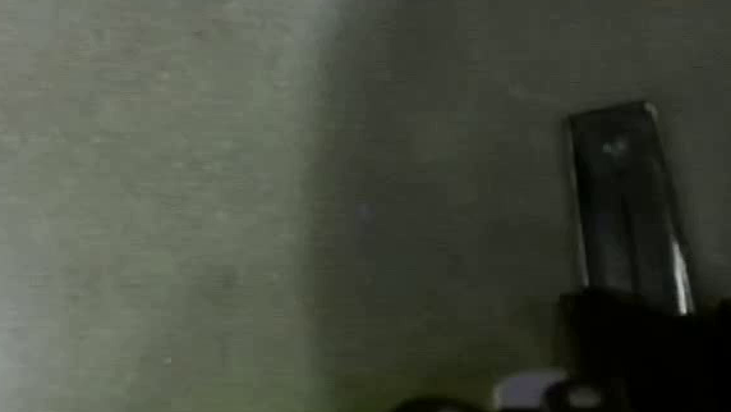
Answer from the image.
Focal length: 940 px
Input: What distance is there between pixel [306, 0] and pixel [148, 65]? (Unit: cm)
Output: My estimate is 3.1 centimetres.
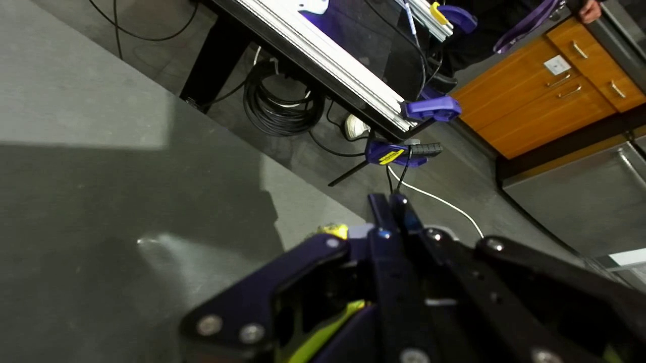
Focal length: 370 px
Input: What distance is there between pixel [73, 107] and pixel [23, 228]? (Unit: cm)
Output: My estimate is 7.8 centimetres.
